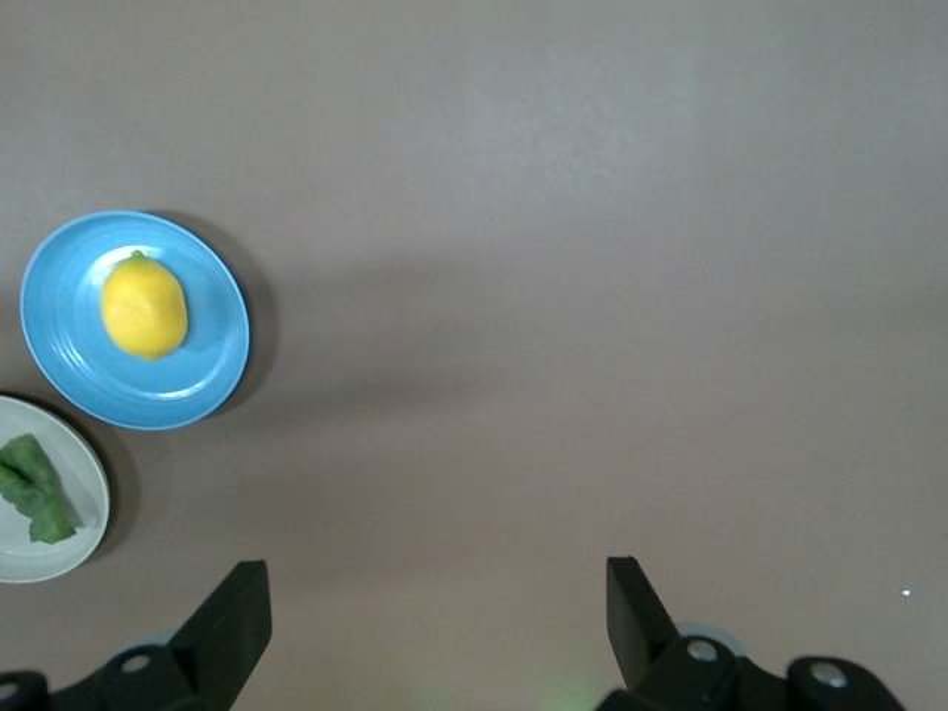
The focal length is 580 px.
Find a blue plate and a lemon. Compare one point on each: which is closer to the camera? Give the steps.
Blue plate: at (166, 393), depth ≈ 53.4 cm
Lemon: at (142, 296), depth ≈ 46.2 cm
Comparison: 46.2 < 53.4
Closer to the camera: lemon
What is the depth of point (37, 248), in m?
0.51
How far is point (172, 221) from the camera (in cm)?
50.3
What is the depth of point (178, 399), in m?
0.53
